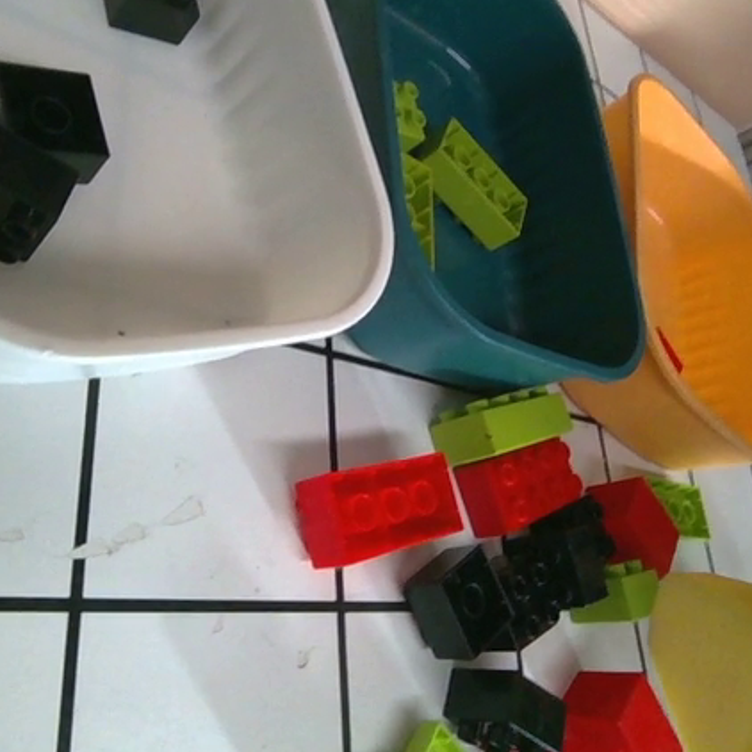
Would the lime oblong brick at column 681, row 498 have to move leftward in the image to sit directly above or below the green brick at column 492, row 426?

yes

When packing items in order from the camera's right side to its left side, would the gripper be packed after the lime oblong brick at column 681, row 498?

yes

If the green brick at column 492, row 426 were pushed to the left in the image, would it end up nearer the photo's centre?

yes

